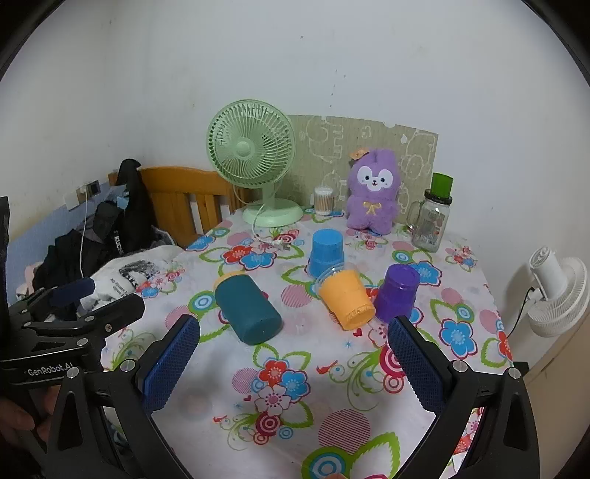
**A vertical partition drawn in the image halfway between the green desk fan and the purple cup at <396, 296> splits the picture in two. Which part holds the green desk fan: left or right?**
left

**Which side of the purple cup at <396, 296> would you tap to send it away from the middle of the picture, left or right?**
left

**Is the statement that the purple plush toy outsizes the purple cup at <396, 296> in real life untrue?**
no

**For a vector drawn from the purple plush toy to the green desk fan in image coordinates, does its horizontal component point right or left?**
left

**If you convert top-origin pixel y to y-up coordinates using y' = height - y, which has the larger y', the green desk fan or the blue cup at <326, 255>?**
the green desk fan

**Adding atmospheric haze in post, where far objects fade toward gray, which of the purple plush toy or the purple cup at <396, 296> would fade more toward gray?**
the purple plush toy

